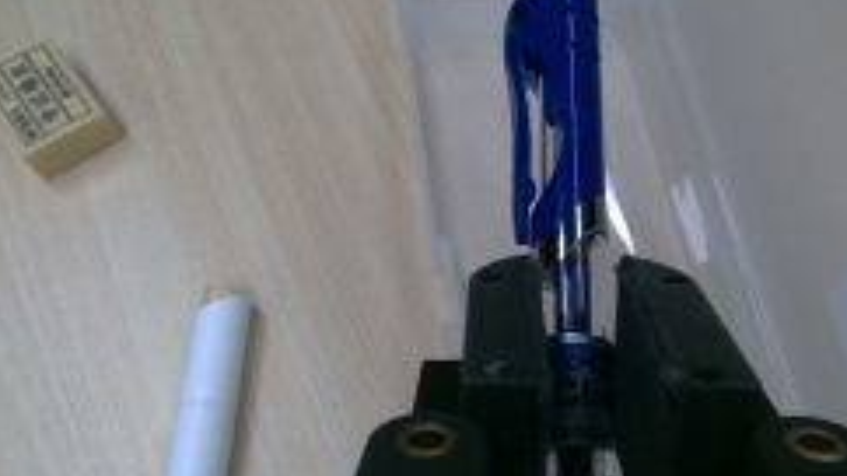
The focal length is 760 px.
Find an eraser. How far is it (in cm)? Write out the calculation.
Position in the image: (40, 96)
Edge pixels: (17, 58), (82, 158)
Span in the image = sqrt((82 - 17)^2 + (158 - 58)^2) = 119 px
Physical span: about 3.2 cm
Distance from the camera = focal length * physical span / span in the image = 760 * 3.2 / 119 = 20.4 cm
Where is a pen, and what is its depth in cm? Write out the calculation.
Position in the image: (218, 330)
Edge pixels: (181, 410), (236, 419)
Span in the image = sqrt((236 - 181)^2 + (419 - 410)^2) = 56 px
Physical span: about 1.2 cm
Distance from the camera = focal length * physical span / span in the image = 760 * 1.2 / 56 = 16.3 cm
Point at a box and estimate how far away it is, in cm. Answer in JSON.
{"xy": [827, 180], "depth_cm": 16.0}
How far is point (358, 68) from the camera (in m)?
0.223
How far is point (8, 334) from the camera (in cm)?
18.2
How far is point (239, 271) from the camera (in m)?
0.193
